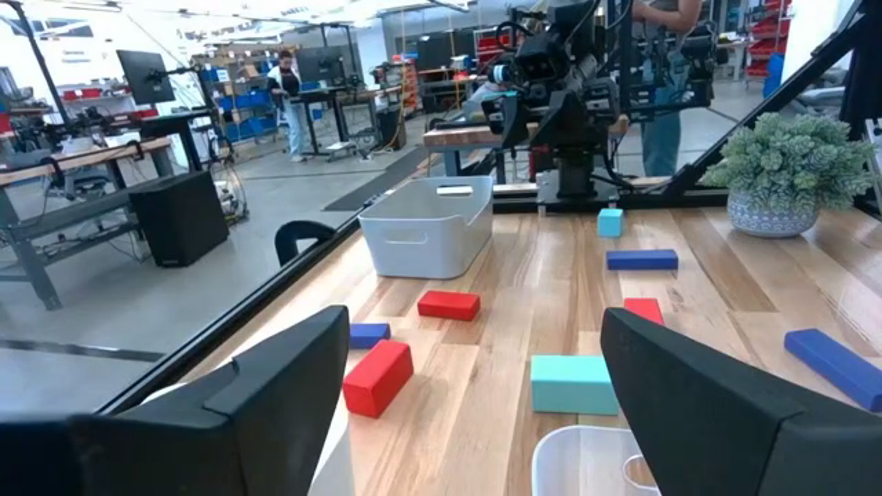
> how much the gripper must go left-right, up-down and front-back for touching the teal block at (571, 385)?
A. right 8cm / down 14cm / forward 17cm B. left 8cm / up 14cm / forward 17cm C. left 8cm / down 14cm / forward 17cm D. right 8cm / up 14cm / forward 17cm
A
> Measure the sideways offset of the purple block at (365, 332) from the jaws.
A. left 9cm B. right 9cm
A
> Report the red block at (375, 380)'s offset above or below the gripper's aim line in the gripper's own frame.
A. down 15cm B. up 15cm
A
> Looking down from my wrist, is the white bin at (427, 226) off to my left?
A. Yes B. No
A
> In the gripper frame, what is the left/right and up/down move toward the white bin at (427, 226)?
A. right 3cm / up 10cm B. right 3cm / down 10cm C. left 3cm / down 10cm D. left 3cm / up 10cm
C
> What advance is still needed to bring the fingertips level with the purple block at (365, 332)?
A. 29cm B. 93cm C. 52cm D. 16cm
A
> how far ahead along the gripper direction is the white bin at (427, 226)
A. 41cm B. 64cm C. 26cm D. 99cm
A
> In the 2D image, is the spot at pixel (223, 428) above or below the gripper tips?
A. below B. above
A
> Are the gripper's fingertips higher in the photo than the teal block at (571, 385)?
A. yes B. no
A
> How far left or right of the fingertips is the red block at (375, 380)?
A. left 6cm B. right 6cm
A
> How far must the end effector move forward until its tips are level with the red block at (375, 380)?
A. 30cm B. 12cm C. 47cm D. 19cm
D
